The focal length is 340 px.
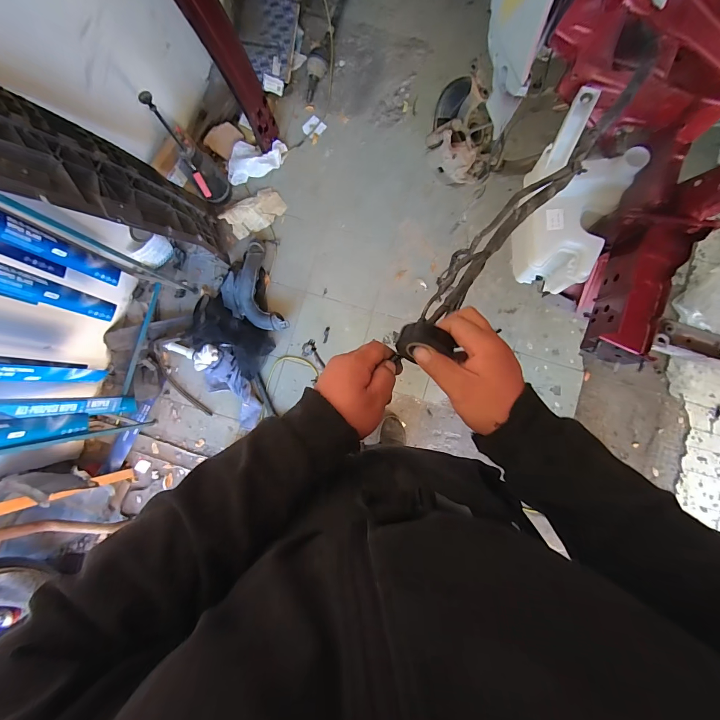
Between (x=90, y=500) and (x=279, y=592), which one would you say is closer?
(x=279, y=592)

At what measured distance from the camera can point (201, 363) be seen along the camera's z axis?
1.386 meters

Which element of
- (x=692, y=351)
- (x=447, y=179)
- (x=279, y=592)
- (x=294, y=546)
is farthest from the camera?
(x=447, y=179)

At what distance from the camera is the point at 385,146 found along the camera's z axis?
4.969 ft

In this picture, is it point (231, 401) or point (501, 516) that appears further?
point (231, 401)

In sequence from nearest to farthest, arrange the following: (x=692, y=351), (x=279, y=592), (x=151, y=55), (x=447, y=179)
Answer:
(x=279, y=592) < (x=692, y=351) < (x=447, y=179) < (x=151, y=55)

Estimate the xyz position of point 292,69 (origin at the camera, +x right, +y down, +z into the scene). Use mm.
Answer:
(-296, -1277, 1507)

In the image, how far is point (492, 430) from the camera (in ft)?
1.067

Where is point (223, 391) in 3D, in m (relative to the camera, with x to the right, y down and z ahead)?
(-0.566, 0.132, 1.420)

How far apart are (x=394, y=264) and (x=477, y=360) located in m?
1.221

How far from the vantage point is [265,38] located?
1403 mm

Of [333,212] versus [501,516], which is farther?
[333,212]

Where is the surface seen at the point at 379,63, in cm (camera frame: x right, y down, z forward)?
(8.8, -134.2, 154.9)

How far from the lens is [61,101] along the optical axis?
104.5cm

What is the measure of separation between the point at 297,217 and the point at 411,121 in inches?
26.51

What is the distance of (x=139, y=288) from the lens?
1462 millimetres

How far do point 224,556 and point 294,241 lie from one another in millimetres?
1384

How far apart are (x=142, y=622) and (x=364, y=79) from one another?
1951 mm

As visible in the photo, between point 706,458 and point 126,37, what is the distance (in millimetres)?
2602

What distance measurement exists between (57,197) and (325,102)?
1.183 meters

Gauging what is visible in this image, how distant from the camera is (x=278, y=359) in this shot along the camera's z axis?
56.69 inches

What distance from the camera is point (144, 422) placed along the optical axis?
139.5 centimetres

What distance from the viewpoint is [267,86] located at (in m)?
1.480
